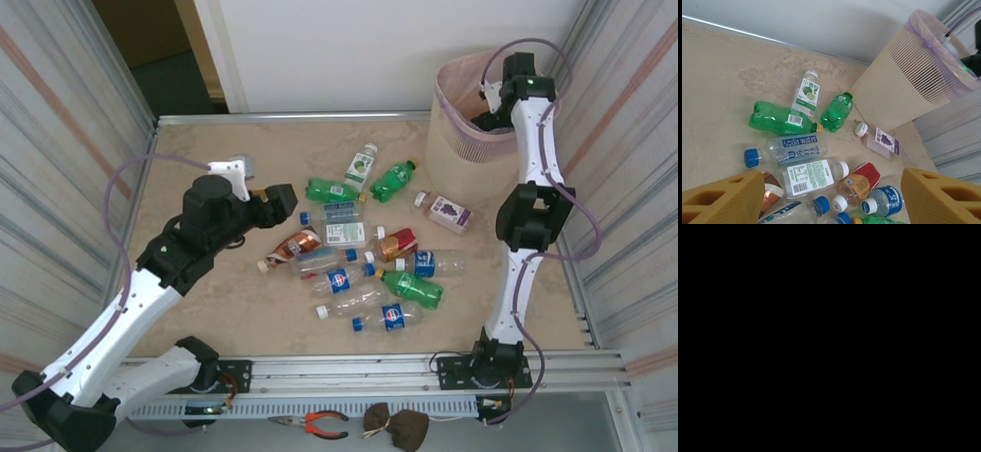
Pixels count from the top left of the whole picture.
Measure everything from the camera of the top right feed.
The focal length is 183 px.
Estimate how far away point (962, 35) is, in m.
0.69
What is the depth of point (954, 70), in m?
0.38
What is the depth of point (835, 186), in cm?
42.1
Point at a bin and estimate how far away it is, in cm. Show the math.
Position in the image: (906, 89)
Edge pixels: (893, 38), (927, 112)
Size in the image = sqrt((927 - 893)**2 + (112 - 38)**2) = 81 px
True size ~ 21.8 cm
Distance = focal length * true size / size in the image = 183 * 21.8 / 81 = 49.3 cm
